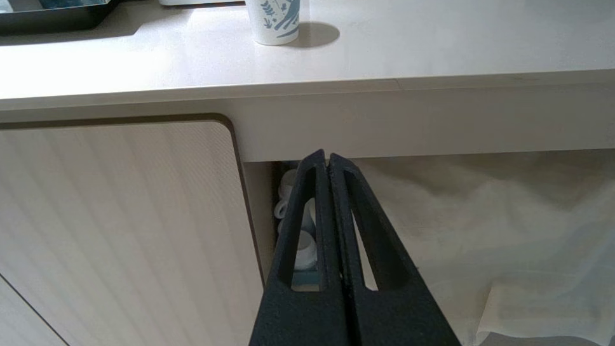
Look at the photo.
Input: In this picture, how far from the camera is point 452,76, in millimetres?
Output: 406 millimeters
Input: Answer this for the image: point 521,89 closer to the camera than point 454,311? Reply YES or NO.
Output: YES
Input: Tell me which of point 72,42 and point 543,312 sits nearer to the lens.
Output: Point 72,42
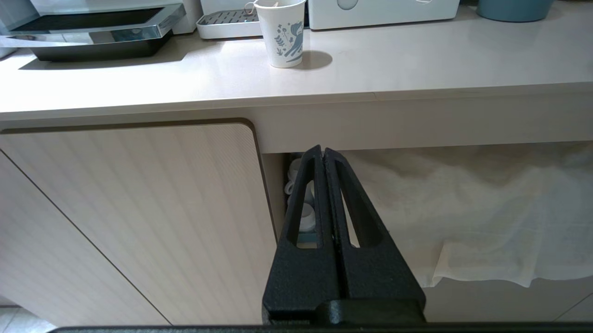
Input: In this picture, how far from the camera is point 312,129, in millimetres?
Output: 448 millimeters
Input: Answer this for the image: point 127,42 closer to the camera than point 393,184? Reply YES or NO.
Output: YES
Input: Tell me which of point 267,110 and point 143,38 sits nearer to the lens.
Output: Point 267,110
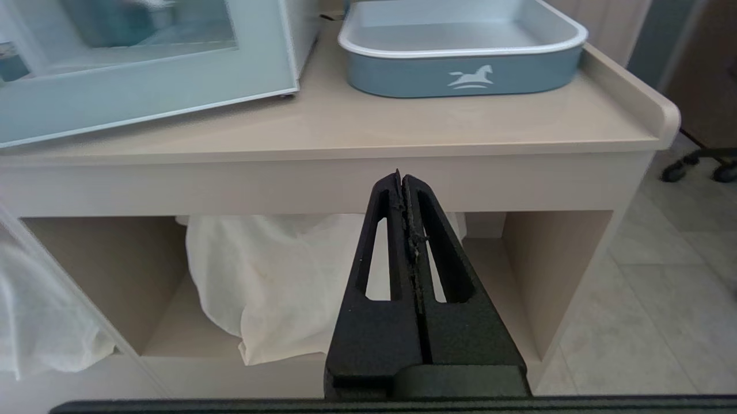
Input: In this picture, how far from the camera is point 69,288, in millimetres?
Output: 623 millimeters
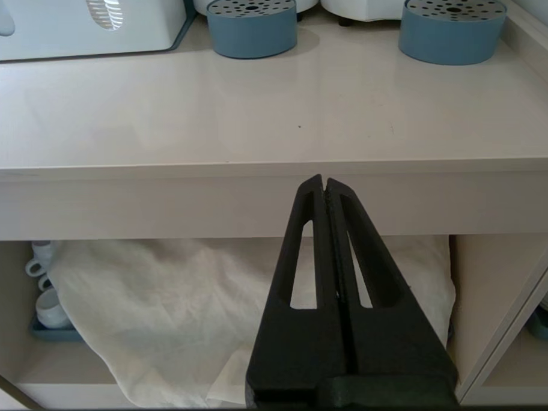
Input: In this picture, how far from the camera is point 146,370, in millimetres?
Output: 700 millimeters
